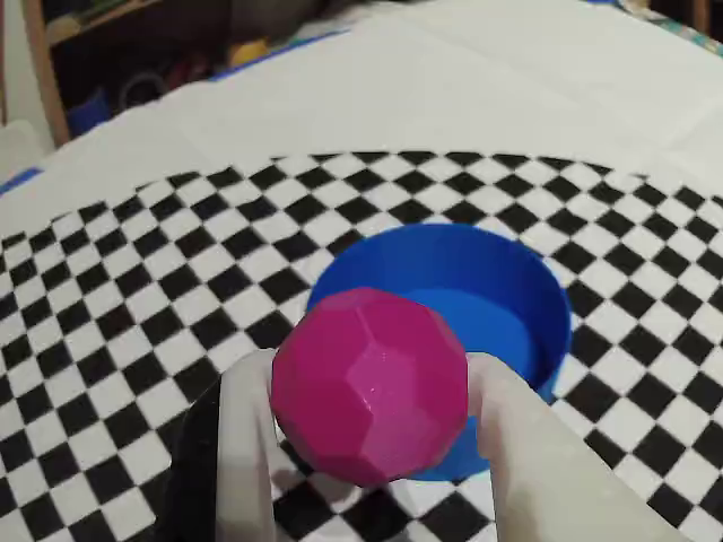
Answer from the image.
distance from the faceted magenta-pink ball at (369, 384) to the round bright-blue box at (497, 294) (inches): 7.2
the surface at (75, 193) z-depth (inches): 14.1
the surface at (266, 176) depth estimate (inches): 14.1
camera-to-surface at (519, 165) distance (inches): 14.3
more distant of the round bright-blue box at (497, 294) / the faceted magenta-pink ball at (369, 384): round bright-blue box
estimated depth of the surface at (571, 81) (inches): 17.5
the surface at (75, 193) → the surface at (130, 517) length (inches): 9.5
